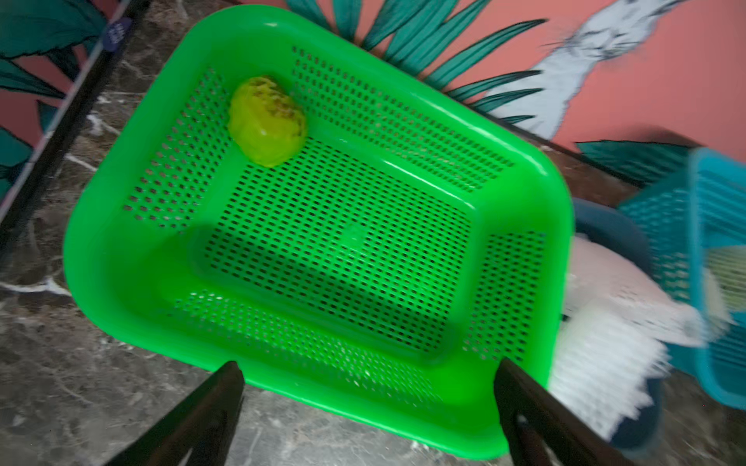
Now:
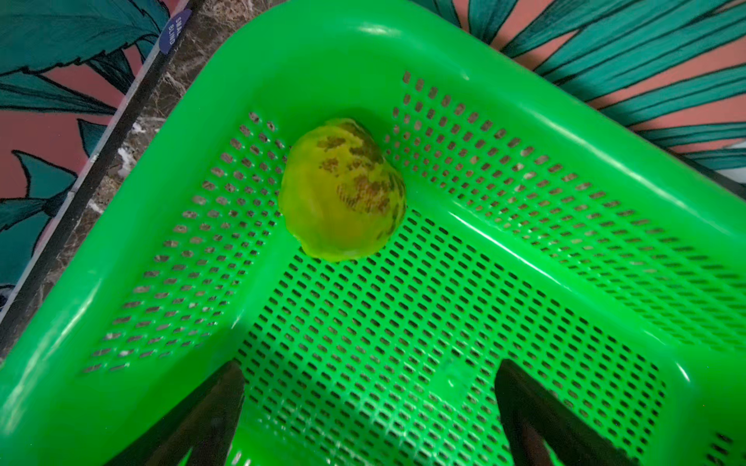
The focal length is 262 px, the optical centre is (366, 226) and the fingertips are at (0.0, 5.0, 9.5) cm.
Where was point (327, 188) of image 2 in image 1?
[259, 106]
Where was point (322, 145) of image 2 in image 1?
[252, 84]
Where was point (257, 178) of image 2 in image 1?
[213, 111]
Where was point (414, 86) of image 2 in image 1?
[299, 53]
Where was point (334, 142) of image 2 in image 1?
[259, 83]
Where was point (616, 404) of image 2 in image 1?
[445, 234]
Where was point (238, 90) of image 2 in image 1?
[202, 54]
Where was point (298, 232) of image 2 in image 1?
[245, 137]
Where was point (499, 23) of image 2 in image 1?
[354, 29]
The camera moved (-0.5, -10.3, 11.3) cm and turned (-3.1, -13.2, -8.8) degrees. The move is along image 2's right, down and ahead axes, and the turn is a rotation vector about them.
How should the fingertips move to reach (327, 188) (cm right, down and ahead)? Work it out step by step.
In image 1: (259, 106)
Lens distortion: small, but non-square pixels can throw off triangulation
Depth: about 12.8 cm
Right of the camera: about -1.9 cm
Down from the camera: about -1.7 cm
Offset = (right, down, depth) - fingertips = (-1.9, -1.7, 12.8) - (0.0, 5.0, 9.5) = (-1.9, -6.7, 3.3) cm
Between the fingers? no
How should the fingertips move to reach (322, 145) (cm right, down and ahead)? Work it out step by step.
In image 1: (252, 84)
Lens distortion: small, but non-square pixels can throw off triangulation
Depth: about 13.0 cm
Right of the camera: about -2.2 cm
Down from the camera: about -3.8 cm
Offset = (right, down, depth) - fingertips = (-2.2, -3.8, 13.0) - (0.0, 5.0, 9.5) = (-2.2, -8.8, 3.5) cm
Between the fingers? no
